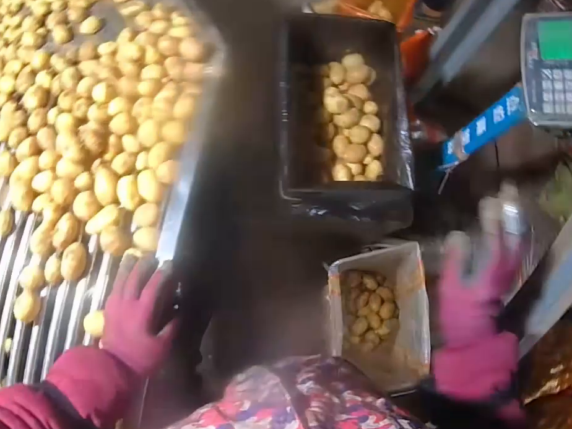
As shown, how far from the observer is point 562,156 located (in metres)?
1.332

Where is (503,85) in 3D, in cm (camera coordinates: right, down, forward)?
(91.0, -50.2, 132.1)

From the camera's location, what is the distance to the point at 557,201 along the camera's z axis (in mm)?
1351

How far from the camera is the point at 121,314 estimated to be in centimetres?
42.9

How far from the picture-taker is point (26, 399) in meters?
0.299

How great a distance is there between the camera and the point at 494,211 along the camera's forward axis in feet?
1.174

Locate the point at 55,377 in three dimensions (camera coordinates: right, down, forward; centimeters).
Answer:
(-25.4, 19.4, 34.7)

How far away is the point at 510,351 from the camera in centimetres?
35.9

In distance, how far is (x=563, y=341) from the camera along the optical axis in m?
1.127

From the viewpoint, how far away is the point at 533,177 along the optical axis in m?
1.470

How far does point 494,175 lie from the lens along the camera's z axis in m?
1.606
